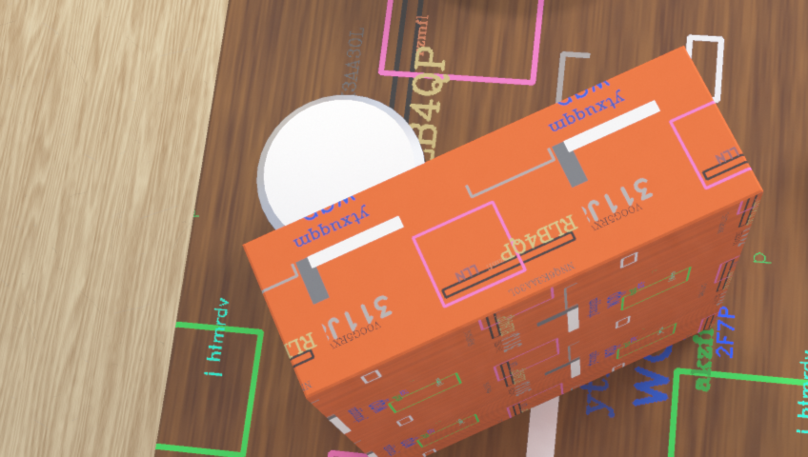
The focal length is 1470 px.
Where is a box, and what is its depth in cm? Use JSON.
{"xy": [515, 263], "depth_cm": 50.9}
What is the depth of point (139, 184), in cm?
144.5
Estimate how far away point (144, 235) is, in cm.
142.9
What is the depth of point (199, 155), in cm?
144.6
